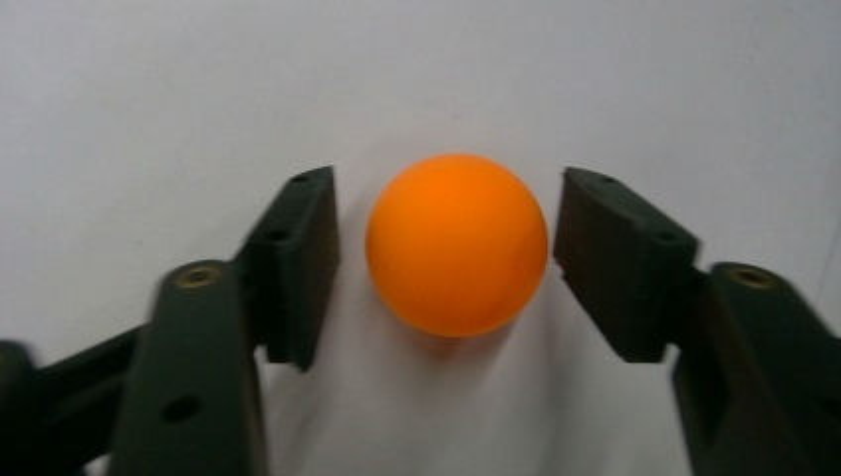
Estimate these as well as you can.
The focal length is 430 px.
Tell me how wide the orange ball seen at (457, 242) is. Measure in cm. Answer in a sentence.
The orange ball seen at (457, 242) has a width of 4 centimeters.

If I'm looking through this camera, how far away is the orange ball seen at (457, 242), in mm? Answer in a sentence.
Relative to the camera, the orange ball seen at (457, 242) sits at a depth of 78 millimeters.

